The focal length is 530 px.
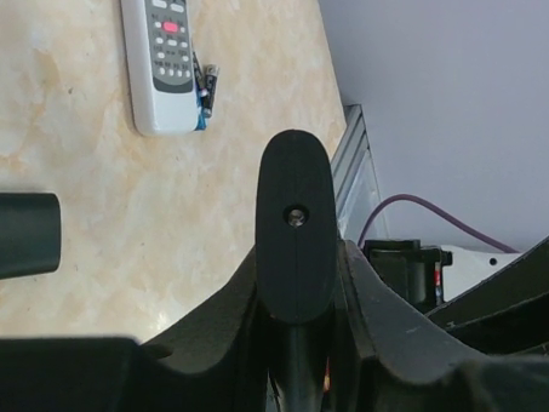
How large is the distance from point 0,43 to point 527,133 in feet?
2.189

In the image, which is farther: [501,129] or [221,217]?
[501,129]

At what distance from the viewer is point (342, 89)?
768mm

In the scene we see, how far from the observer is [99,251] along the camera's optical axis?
307mm

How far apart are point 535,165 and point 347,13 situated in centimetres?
34.6

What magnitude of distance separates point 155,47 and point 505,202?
2.104 feet

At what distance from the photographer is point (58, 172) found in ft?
0.922

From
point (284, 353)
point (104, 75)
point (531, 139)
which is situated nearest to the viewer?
point (284, 353)

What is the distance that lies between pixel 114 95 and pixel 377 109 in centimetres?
52.3

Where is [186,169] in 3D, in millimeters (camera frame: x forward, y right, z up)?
(384, -63, 27)

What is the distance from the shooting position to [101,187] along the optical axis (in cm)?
30.9

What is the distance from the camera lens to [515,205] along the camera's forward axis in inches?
30.98

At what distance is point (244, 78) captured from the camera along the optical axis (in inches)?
18.24

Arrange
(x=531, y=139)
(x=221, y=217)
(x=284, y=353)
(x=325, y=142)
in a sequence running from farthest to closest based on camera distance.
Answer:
(x=531, y=139) → (x=325, y=142) → (x=221, y=217) → (x=284, y=353)

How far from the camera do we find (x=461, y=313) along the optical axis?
18.8 centimetres

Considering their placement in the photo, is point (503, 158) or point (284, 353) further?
point (503, 158)

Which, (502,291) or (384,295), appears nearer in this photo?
(384,295)

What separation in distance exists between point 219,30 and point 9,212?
245 millimetres

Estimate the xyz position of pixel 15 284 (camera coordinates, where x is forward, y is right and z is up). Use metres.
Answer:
(0.259, -0.123, -0.037)

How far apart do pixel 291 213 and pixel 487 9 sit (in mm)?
638

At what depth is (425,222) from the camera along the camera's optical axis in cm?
87.0

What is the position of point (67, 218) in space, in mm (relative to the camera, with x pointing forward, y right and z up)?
(287, -110, -6)

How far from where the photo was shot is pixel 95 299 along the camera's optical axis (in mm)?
305
